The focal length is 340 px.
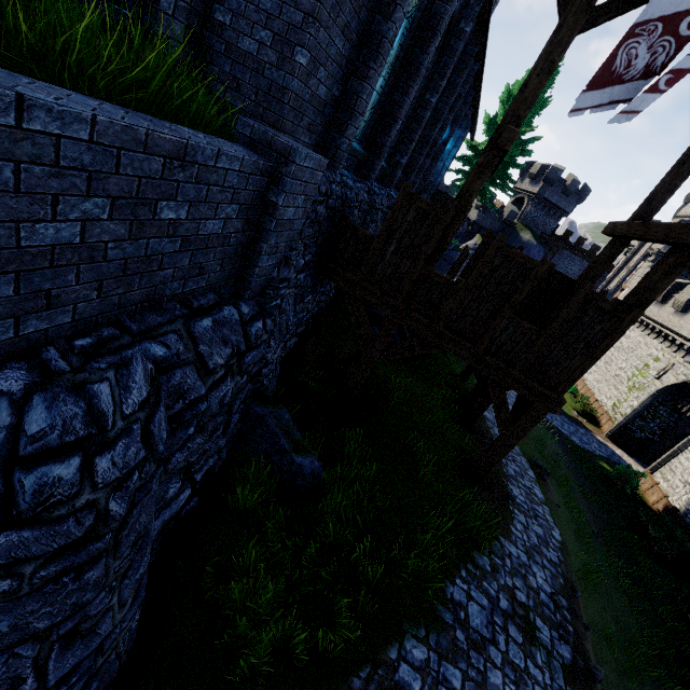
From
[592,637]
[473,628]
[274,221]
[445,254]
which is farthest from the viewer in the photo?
[445,254]

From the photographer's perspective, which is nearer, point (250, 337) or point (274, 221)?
point (274, 221)

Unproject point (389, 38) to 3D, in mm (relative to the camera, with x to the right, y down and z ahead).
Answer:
(812, -5567, 6262)

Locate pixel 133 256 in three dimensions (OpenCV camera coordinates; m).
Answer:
(-1.98, -0.83, 3.22)

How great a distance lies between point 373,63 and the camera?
6398mm

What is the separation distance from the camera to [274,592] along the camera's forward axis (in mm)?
4992

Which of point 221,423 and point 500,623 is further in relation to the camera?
point 500,623

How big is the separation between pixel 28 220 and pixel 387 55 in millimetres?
6971

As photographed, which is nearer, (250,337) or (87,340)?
(87,340)

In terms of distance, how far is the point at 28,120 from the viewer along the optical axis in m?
2.00

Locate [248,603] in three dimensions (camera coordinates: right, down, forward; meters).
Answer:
(-1.28, 3.43, 4.58)

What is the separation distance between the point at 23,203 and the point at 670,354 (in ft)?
111

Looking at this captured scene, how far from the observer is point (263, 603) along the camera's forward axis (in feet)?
15.7

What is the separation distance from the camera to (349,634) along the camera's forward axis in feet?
15.3

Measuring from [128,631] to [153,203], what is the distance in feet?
15.4

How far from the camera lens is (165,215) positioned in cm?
330

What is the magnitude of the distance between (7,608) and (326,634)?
3830 millimetres

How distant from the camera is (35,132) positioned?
2.06 metres

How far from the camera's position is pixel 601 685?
23.9ft

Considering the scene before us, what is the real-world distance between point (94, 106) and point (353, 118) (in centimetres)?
551

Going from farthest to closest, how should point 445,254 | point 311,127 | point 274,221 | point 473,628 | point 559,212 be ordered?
point 559,212, point 445,254, point 311,127, point 473,628, point 274,221

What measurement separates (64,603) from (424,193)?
78.4ft

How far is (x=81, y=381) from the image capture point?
2916 millimetres
